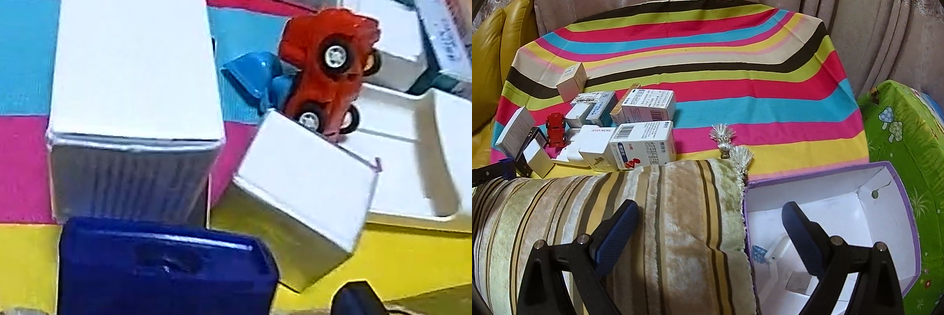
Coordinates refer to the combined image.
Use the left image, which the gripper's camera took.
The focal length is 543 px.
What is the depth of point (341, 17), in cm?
18.2
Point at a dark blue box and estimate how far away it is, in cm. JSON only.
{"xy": [164, 297], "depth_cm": 11.3}
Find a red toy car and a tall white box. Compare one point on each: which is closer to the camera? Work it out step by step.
Red toy car: pixel (328, 70), depth ≈ 18.3 cm
Tall white box: pixel (134, 32), depth ≈ 11.9 cm
Compare the depths: 11.9 < 18.3
Closer to the camera: tall white box
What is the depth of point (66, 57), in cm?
11.3
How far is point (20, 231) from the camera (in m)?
0.170
